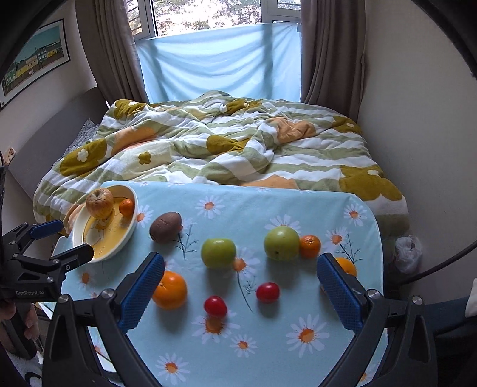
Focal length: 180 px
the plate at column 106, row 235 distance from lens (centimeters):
31.0
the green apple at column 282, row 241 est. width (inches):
2.0
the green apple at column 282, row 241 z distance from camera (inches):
9.6
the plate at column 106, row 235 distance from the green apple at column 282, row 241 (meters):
0.344
